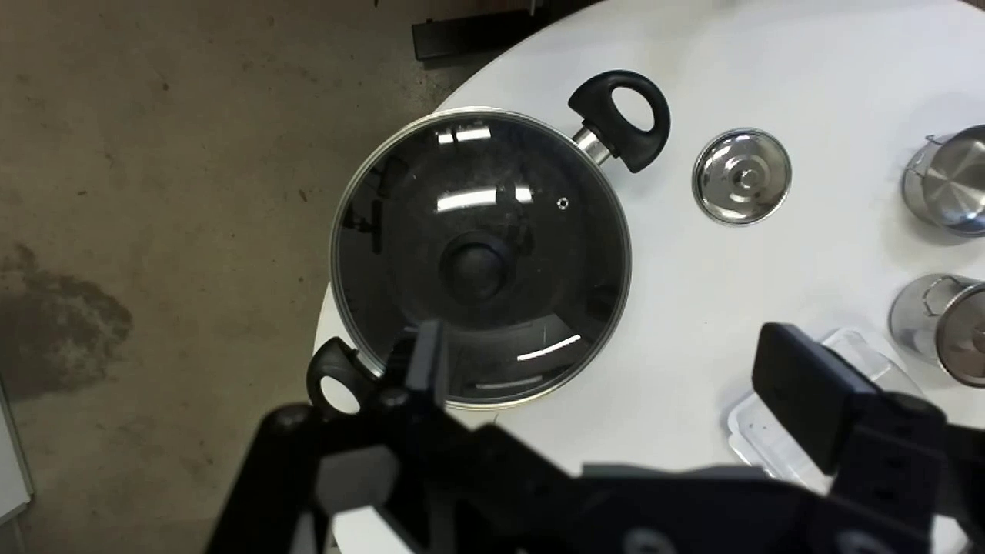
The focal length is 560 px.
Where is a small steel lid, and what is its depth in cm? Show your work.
Location: (740, 178)
Edges: (701, 206), (782, 146)
Apparent size = √((782 − 701)² + (206 − 146)²) = 101 px
Physical size ≈ 9.1 cm
Distance from the camera = focal length × physical size ÷ apparent size = 560 × 9.1 ÷ 101 = 50.5 cm
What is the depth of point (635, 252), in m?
0.56
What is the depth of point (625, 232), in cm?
44.8
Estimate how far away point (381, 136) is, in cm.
128.7
